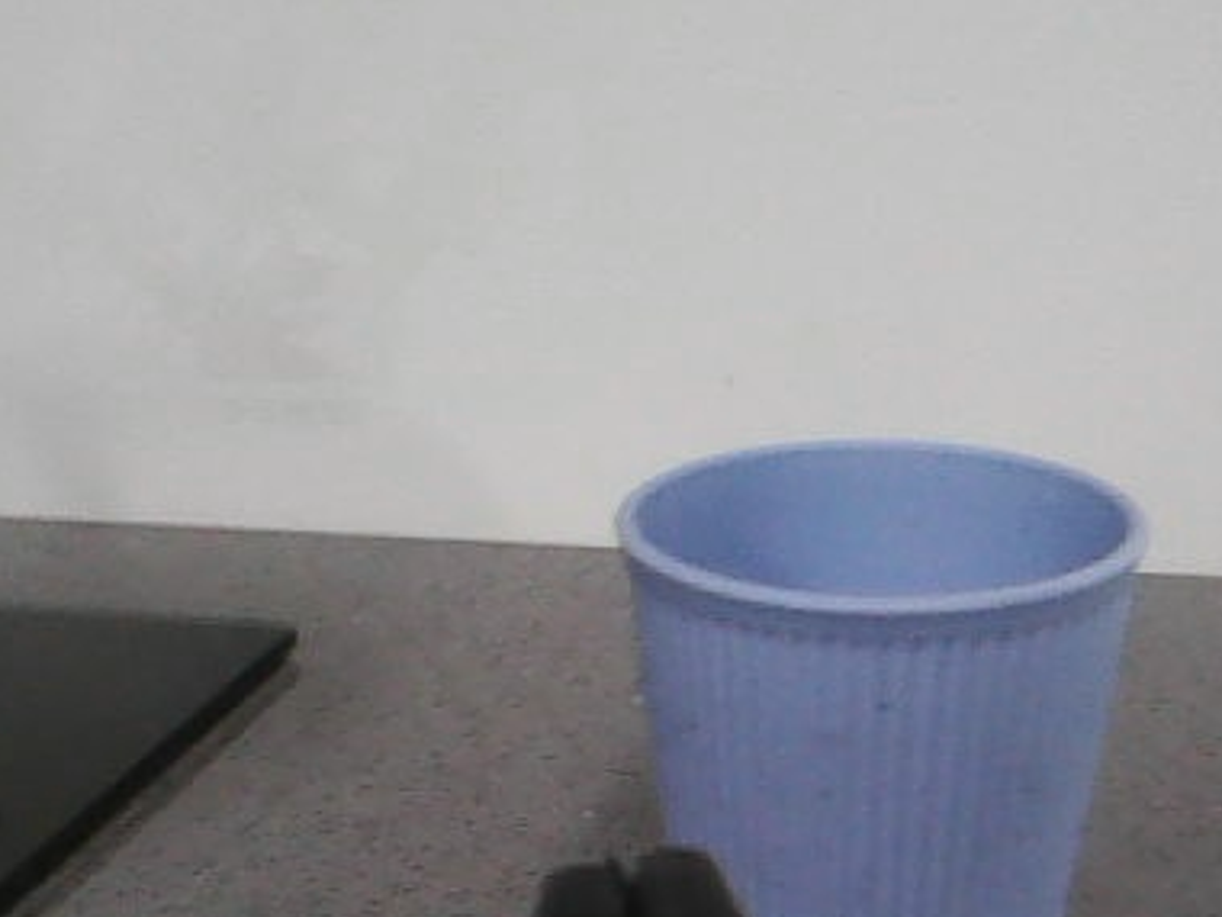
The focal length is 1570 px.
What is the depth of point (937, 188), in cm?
50.0
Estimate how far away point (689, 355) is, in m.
0.536
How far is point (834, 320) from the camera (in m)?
0.520
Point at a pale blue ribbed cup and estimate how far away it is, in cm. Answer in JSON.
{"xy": [876, 619], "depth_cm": 21.2}
